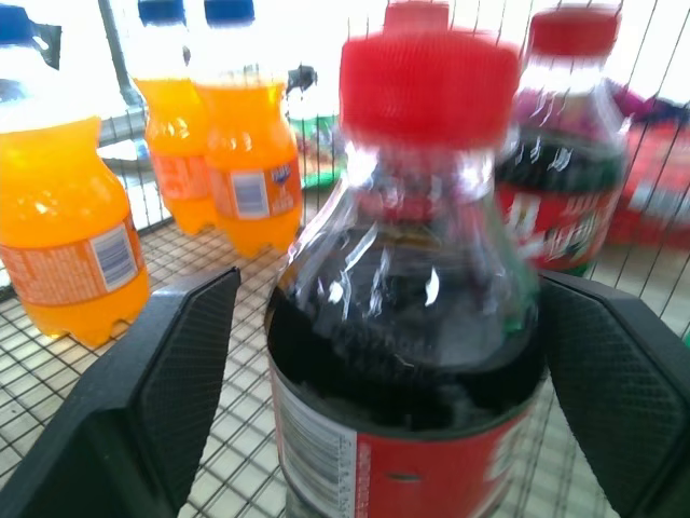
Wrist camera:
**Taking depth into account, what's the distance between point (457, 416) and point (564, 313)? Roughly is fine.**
30 millimetres

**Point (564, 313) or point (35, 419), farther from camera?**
It would be point (35, 419).

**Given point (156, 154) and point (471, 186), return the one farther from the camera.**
Point (156, 154).

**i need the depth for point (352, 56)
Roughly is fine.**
Somewhere near 63 millimetres.

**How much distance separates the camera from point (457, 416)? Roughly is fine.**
Close to 72 millimetres.

